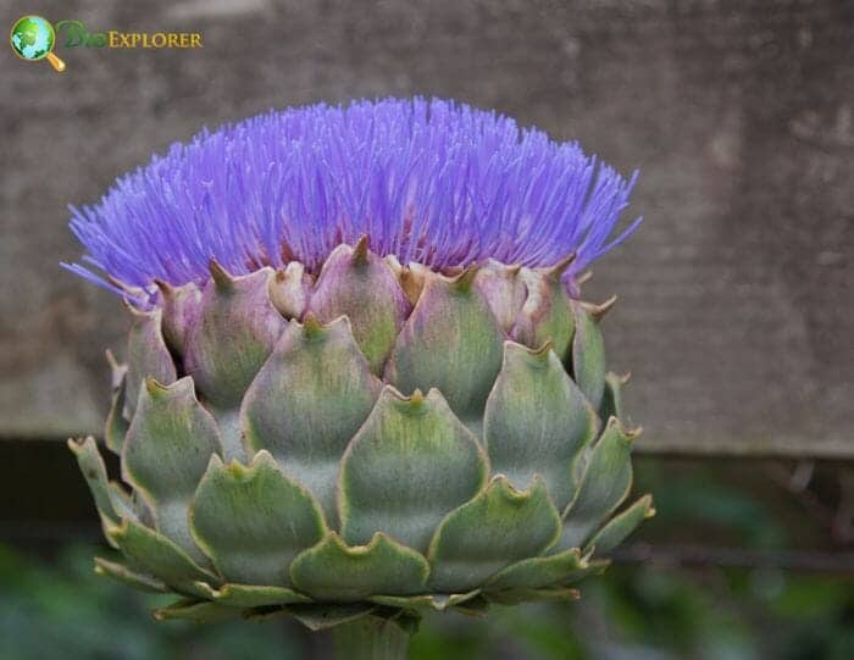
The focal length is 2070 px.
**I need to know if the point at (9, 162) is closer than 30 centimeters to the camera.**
No.

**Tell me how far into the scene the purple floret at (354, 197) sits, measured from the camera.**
40.1 centimeters.

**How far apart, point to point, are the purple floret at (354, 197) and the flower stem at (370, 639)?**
8.9 centimeters.

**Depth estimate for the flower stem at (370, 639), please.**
41.6 centimeters.

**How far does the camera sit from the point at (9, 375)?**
49.6 centimeters.

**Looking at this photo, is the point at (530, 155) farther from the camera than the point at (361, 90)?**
No.

